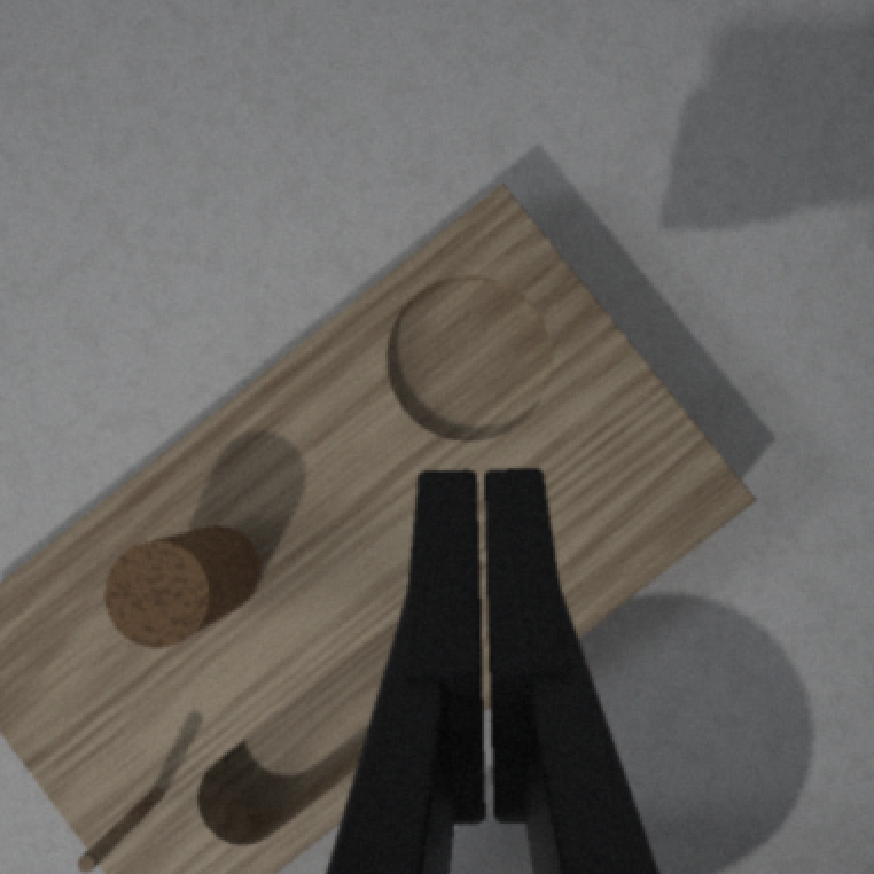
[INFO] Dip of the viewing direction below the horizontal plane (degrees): 85
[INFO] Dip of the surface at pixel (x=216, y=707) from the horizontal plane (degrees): 0
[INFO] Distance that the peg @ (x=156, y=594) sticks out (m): 0.04
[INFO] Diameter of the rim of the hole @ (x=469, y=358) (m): 0.05
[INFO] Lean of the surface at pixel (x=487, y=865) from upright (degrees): 7
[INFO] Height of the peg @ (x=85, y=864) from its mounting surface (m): 0.04
